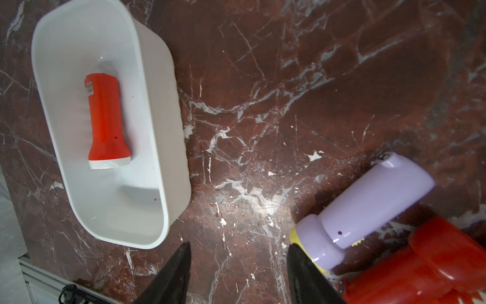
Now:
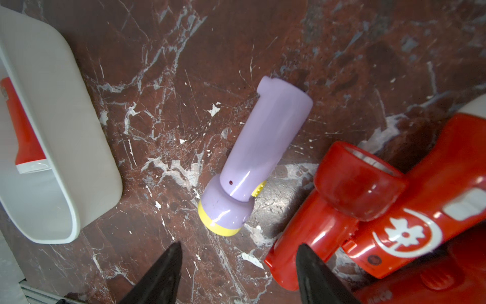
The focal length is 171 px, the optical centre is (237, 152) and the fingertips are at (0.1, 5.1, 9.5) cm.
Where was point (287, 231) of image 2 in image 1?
[368, 276]
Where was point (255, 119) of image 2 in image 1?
[380, 186]
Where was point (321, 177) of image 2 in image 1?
[422, 243]
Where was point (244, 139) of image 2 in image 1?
[363, 199]
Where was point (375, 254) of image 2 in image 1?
out of view
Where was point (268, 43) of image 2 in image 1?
[389, 118]
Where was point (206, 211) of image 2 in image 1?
[307, 250]
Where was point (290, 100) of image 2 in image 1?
[417, 180]
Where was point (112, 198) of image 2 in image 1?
[181, 208]
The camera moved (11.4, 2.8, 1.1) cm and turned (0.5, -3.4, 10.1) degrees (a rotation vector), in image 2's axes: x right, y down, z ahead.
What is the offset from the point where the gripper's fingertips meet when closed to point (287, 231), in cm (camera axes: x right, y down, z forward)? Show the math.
Match in image 1: (368, 276)
Lens distortion: small
Without the rotation = (368, 276) rotated by (-0.5, 3.4, -10.1) degrees = (407, 258)
Disparity in x = 407 - 287 = 120 px
Pixels from centre = 407 - 237 = 170 px
Depth = (focal length × move right - pixels from centre × move ahead) / disparity = (171 × 11.4 - 170 × 1.1) / 120 = (1949.4 - 187) / 120 = 1762.4 / 120 = 14.7 cm
Right of the camera ≈ 4.3 cm
Down from the camera ≈ 6.3 cm
Offset = (right, down, depth) - fingertips = (4.3, 6.3, 14.7) - (0.1, 5.1, 9.5) = (4.2, 1.2, 5.2) cm
Is that point where the fingertips would close? no
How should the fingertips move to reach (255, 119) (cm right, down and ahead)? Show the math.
Match in image 1: (380, 186)
Lens distortion: small
Without the rotation = (380, 186) rotated by (-0.5, 3.4, -10.1) degrees = (403, 161)
Disparity in x = 403 - 255 = 148 px
Pixels from centre = 403 - 237 = 166 px
Depth = (focal length × move right - pixels from centre × move ahead) / disparity = (171 × 11.4 - 166 × 1.1) / 148 = (1949.4 - 182.6) / 148 = 1766.8 / 148 = 11.9 cm
Right of the camera = (x - centre x) × depth / focal length = (255 - 237) × 11.9 / 171 = 1.3 cm
Down from the camera = (y - centre y) × depth / focal length = (119 - 152) × 11.9 / 171 = -2.3 cm
Offset = (right, down, depth) - fingertips = (1.3, -2.3, 11.9) - (0.1, 5.1, 9.5) = (1.2, -7.4, 2.4) cm
Is that point where the fingertips would close? no
